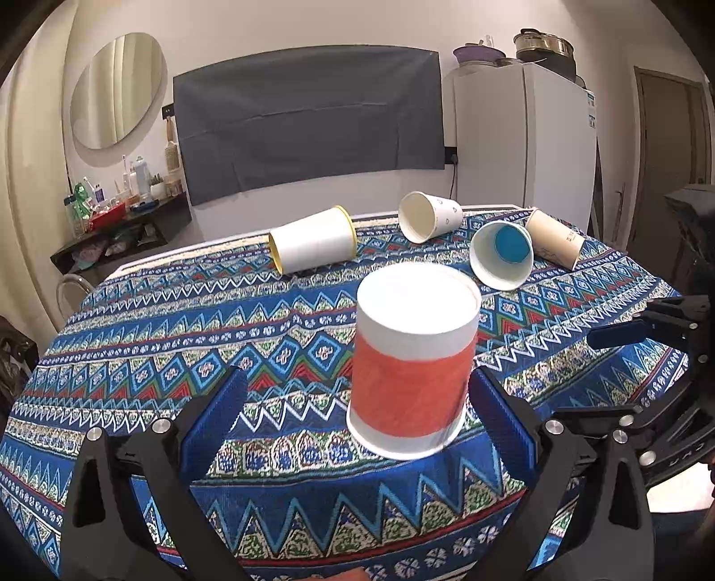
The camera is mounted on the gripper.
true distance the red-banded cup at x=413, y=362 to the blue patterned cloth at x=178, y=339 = 9.5 in
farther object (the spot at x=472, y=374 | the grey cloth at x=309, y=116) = the grey cloth at x=309, y=116
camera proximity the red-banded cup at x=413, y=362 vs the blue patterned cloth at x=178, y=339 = the red-banded cup
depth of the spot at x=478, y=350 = 8.0 in
